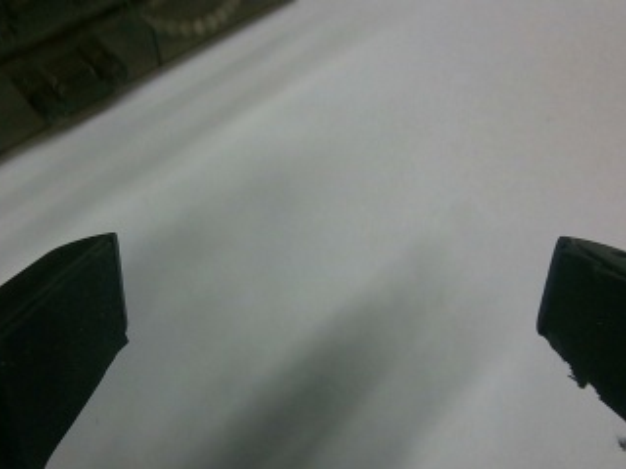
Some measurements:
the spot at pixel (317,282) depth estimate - 15.1 centimeters
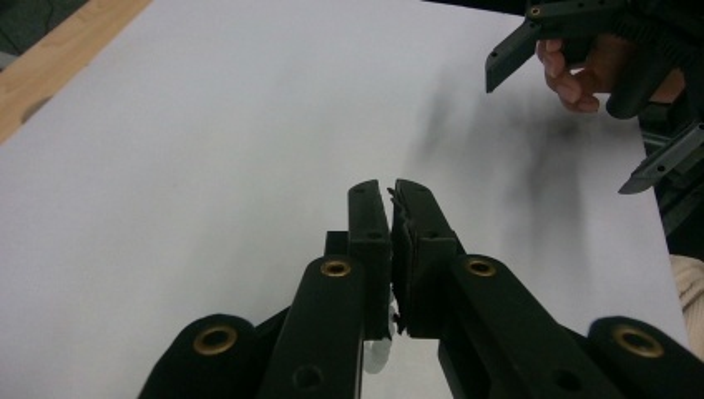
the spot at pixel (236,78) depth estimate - 33.3 centimeters
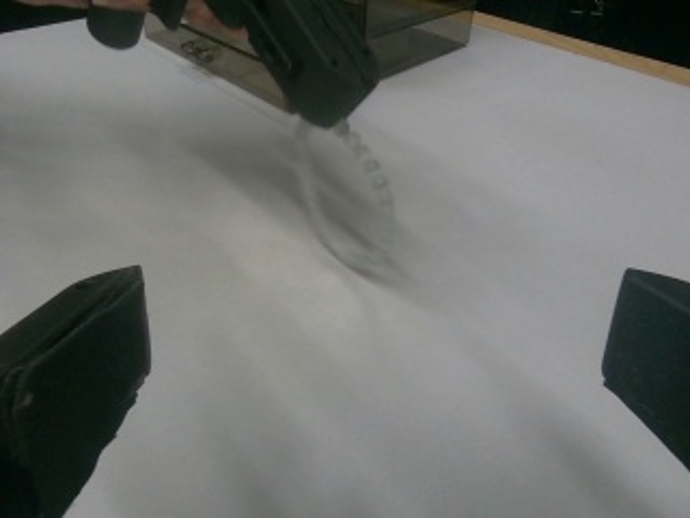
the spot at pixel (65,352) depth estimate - 6.5 centimeters
